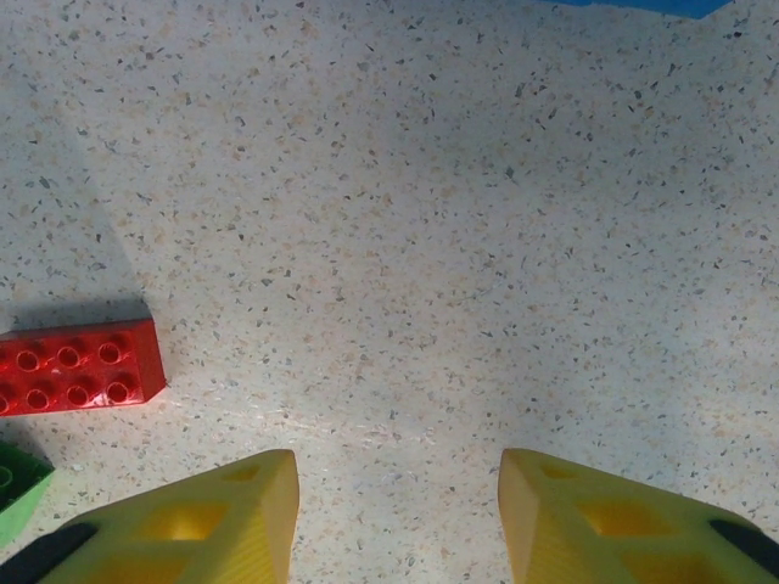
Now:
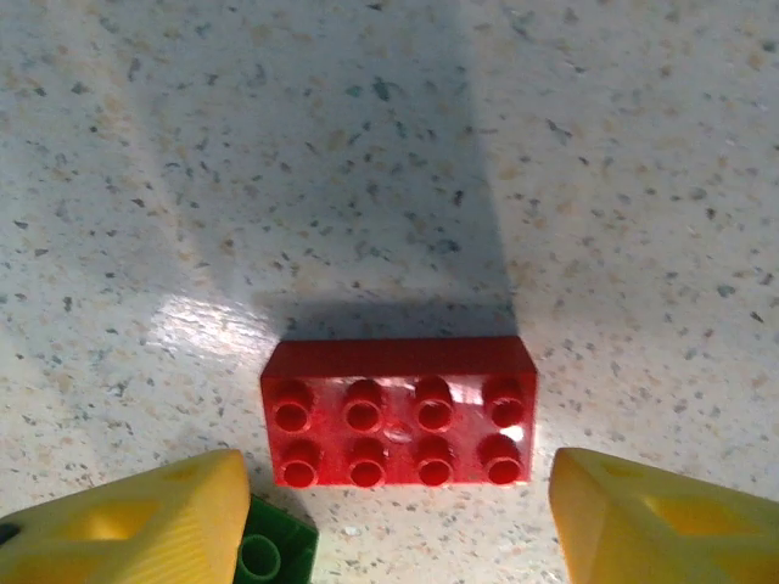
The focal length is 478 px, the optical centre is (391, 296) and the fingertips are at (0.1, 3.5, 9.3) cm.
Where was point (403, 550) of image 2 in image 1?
[115, 480]
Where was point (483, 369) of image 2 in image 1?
[106, 330]
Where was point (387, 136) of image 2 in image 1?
[52, 207]
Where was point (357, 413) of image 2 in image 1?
[24, 359]
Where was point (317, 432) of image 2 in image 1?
[6, 376]
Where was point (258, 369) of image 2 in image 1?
out of view
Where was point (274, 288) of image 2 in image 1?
[3, 298]
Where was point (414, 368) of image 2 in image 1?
[66, 333]
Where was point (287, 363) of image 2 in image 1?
out of view
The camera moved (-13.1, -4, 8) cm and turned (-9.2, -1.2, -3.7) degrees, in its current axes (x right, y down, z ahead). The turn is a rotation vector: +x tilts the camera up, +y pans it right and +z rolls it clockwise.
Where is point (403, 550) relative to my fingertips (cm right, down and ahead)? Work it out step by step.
Same point in image 1: (115, 480)
Lens distortion: small
Without the rotation = (115, 480) rotated by (9.2, 1.2, 3.7) degrees = (132, 378)
Shift in x = 132 − 403 = -271 px
Pixels from centre = 132 − 391 = -259 px
Depth = (focal length × move right − pixels from centre × move ahead) / shift = (478 × (-13.1) − (-259) × 8) / (-271) = (-6261.8 − (-2072)) / (-271) = -4189.8 / (-271) = 15.5 cm
Right of the camera = (x − centre x) × depth / focal length = (403 − 391) × 15.5 / 478 = 0.4 cm
Down from the camera = (y − centre y) × depth / focal length = (550 − 296) × 15.5 / 478 = 8.2 cm
Offset = (right, down, depth) − fingertips = (0.4, 8.2, 15.5) − (0.1, 3.5, 9.3) = (0.3, 4.7, 6.2) cm
Between the fingers? no
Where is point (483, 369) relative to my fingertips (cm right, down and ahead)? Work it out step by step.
Same point in image 1: (106, 330)
Lens distortion: small
Without the rotation = (106, 330) rotated by (9.2, 1.2, 3.7) degrees = (119, 235)
Shift in x = 119 − 483 = -364 px
Pixels from centre = 119 − 391 = -272 px
Depth = (focal length × move right − pixels from centre × move ahead) / shift = (478 × (-13.1) − (-272) × 8) / (-364) = (-6261.8 − (-2176)) / (-364) = -4085.8 / (-364) = 11.2 cm
Right of the camera = (x − centre x) × depth / focal length = (483 − 391) × 11.2 / 478 = 2.2 cm
Down from the camera = (y − centre y) × depth / focal length = (369 − 296) × 11.2 / 478 = 1.7 cm
Offset = (right, down, depth) − fingertips = (2.2, 1.7, 11.2) − (0.1, 3.5, 9.3) = (2.1, -1.8, 1.9) cm
Between the fingers? no
